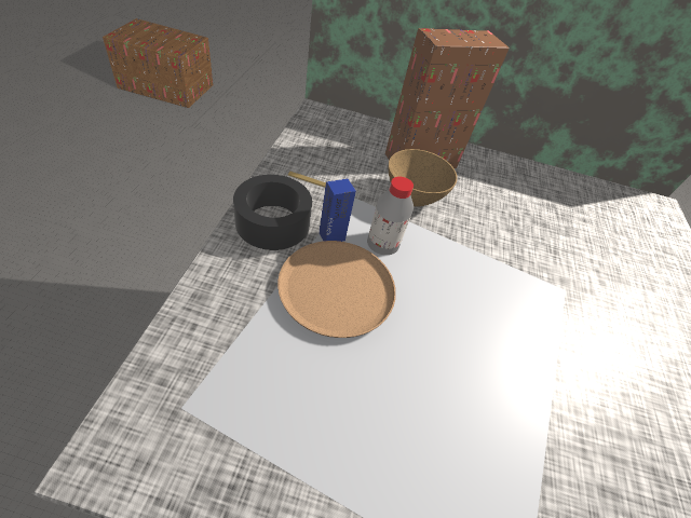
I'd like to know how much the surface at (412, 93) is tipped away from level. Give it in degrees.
90°
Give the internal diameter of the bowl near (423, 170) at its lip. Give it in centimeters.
11.1 cm
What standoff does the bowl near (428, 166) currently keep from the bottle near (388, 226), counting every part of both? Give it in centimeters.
4.7 cm
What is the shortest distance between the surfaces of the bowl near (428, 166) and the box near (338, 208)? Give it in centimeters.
10.5 cm
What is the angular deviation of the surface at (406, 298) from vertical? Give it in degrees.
90°
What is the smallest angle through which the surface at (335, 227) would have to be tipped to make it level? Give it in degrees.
90°
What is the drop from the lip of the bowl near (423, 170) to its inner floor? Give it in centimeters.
5.8 cm
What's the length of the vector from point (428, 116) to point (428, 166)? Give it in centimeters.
8.6 cm
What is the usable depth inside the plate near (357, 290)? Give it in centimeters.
0.9 cm
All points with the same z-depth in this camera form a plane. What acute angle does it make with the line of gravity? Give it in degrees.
49°
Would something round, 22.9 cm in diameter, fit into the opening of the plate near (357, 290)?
no
